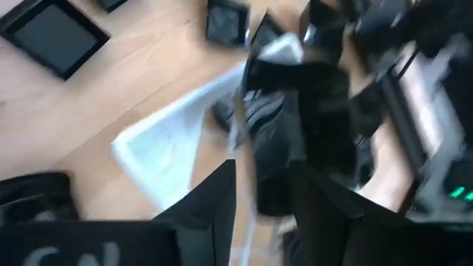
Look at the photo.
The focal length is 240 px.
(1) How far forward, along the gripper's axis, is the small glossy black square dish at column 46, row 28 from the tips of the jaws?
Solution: About 0.135 m.
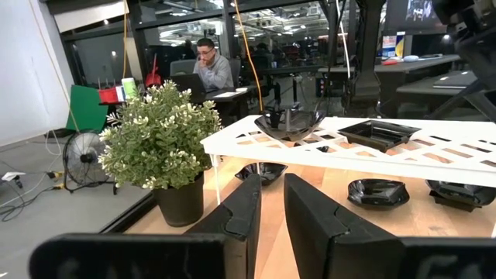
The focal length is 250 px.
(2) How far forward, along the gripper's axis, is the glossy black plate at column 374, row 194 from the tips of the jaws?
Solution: About 0.243 m.
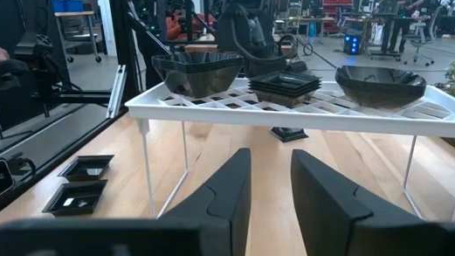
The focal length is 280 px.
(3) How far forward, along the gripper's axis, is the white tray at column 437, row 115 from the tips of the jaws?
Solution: About 0.172 m.
